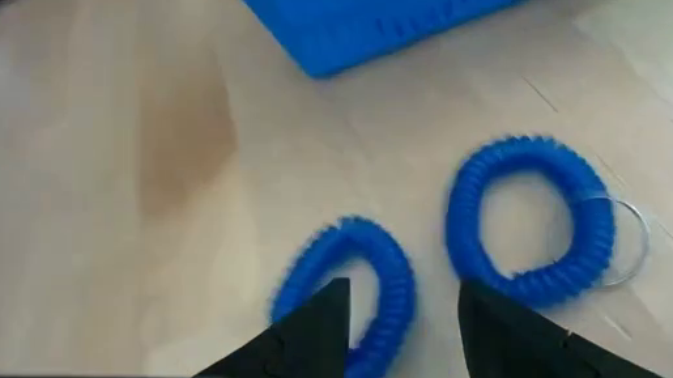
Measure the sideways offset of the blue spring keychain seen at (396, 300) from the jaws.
Left by 0.2 centimeters

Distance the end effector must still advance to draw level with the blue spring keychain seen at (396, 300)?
Around 0.6 centimeters

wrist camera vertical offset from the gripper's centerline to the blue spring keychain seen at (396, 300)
Down by 0.5 centimeters

